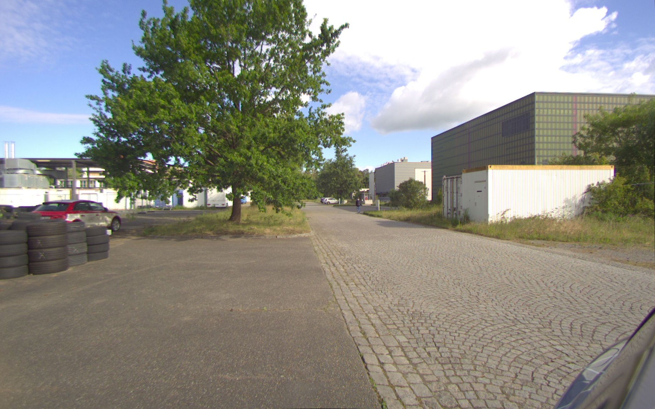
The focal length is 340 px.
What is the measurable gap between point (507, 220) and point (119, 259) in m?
13.7

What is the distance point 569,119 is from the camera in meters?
30.3

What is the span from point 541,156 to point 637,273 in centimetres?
2795

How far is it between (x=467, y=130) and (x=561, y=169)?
28.8 metres

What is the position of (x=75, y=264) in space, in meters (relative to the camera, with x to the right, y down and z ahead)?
(-5.66, 1.41, 7.75)

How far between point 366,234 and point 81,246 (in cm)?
939

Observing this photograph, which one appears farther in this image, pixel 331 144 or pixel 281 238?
pixel 331 144

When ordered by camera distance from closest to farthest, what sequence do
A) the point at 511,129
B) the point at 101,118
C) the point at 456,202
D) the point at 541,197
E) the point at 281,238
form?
the point at 281,238
the point at 101,118
the point at 541,197
the point at 456,202
the point at 511,129

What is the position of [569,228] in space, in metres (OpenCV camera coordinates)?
(8.70, 0.93, 11.95)

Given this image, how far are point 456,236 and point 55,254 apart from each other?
1183 centimetres

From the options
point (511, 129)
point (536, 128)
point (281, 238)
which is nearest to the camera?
point (281, 238)

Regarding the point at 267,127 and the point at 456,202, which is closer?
the point at 267,127

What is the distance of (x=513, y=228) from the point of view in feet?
40.7

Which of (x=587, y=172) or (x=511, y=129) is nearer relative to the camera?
(x=587, y=172)

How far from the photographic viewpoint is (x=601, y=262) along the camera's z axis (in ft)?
24.1

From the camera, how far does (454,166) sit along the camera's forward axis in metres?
45.8

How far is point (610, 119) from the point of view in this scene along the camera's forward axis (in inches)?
785

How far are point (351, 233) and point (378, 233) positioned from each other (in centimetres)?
114

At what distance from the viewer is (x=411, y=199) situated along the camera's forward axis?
3194 centimetres

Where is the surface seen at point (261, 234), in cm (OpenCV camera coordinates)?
(-247, 131, 1366)

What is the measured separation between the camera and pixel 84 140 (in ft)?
38.9

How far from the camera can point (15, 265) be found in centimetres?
657

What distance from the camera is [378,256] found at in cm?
864
